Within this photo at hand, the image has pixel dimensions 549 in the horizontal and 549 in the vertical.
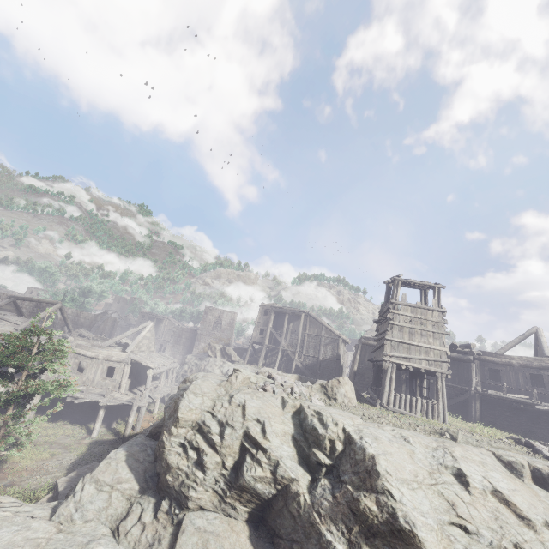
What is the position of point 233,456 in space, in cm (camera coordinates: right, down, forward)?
(-149, 667, 1005)

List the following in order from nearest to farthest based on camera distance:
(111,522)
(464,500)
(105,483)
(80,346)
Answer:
(464,500) → (111,522) → (105,483) → (80,346)

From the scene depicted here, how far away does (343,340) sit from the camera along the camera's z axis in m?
38.4

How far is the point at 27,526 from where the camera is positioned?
28.9 feet

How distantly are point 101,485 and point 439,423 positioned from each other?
626 inches

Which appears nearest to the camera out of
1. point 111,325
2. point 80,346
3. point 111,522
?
point 111,522

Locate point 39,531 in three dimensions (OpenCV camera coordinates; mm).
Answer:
(-7479, 8189, 8750)

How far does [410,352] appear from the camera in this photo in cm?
1692

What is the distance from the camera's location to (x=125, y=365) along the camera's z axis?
23172mm

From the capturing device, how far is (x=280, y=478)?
920cm

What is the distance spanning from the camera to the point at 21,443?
1382cm

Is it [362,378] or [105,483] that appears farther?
[362,378]

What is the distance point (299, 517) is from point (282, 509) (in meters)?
0.80

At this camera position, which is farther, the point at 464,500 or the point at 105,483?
the point at 105,483

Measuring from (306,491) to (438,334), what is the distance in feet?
42.0

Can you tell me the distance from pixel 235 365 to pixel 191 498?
2458cm

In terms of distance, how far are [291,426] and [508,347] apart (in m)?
23.1

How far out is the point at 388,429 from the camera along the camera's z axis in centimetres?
1070

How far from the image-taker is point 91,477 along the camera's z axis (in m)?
10.7

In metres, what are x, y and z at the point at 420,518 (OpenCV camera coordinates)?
(3.80, 6.35, 7.14)

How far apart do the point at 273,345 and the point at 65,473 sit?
2723 centimetres

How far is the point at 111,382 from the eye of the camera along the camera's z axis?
22703 millimetres

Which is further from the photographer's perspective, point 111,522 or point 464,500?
point 111,522
